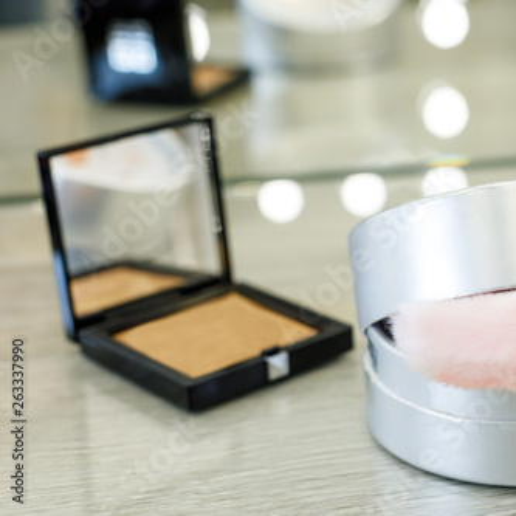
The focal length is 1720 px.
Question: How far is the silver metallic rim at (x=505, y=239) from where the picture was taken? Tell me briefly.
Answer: Somewhere near 42.9 cm.

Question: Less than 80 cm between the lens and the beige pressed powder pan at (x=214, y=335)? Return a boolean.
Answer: true

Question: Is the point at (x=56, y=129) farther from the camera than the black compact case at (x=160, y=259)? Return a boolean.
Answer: true

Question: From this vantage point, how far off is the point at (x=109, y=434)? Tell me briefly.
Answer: Depth: 49.4 cm.

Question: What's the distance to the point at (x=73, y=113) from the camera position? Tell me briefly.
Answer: Estimated at 77.1 cm.

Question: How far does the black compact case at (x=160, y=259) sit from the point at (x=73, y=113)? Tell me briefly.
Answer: 22.1 cm or so.

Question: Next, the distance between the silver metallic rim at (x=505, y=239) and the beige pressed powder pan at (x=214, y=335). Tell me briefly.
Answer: They're about 13.2 cm apart.

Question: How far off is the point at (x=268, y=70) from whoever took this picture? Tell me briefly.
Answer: 78.9 cm or so.

